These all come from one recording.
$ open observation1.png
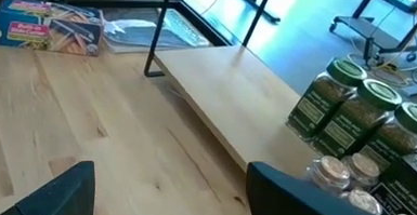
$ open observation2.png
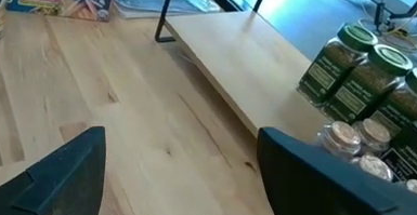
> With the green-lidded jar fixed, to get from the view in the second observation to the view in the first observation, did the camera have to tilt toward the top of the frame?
Yes
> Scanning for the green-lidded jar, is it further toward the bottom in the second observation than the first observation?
No
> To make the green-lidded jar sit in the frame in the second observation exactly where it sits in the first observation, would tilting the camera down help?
No
